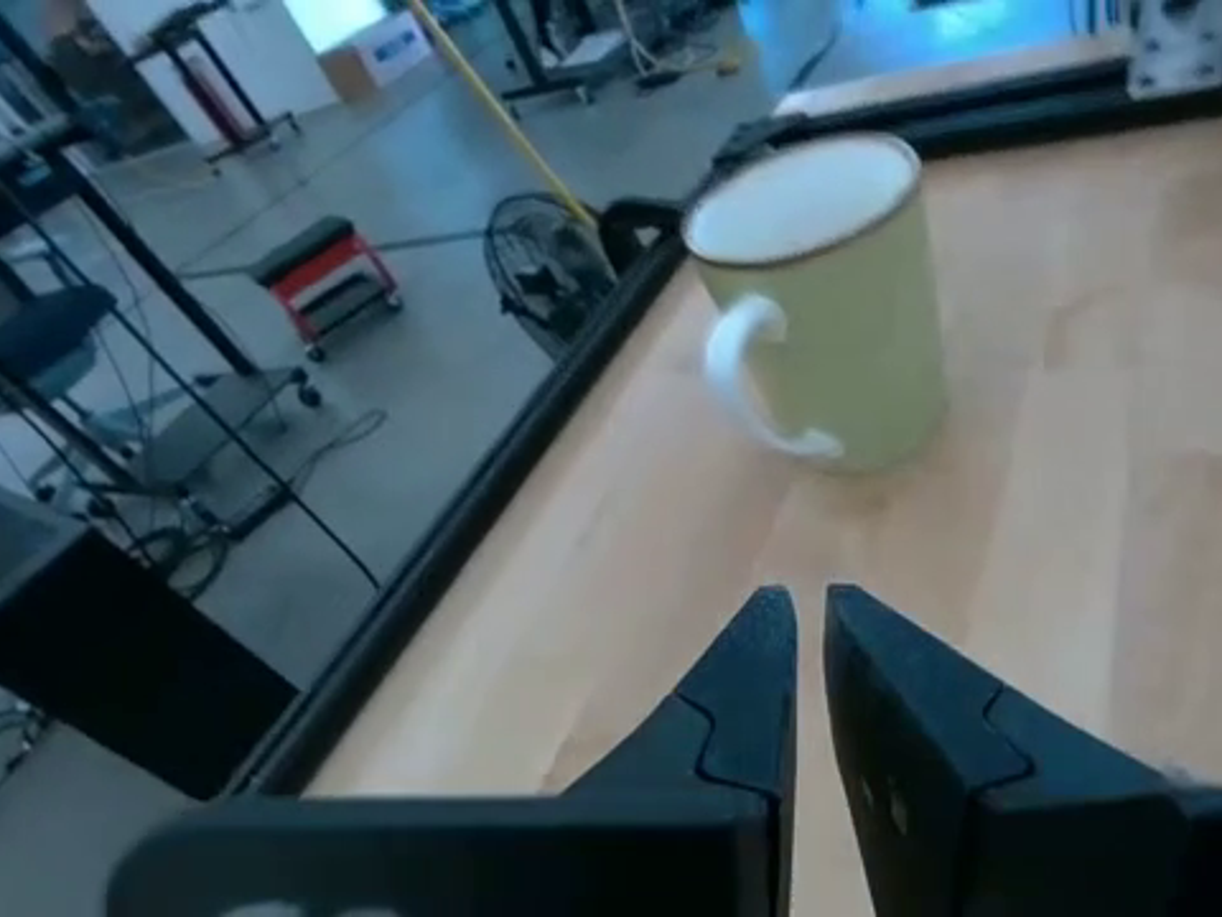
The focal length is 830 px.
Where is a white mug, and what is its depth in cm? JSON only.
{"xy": [821, 296], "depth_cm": 30.0}
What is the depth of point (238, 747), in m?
1.511
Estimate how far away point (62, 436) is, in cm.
252.6
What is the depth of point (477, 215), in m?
3.521
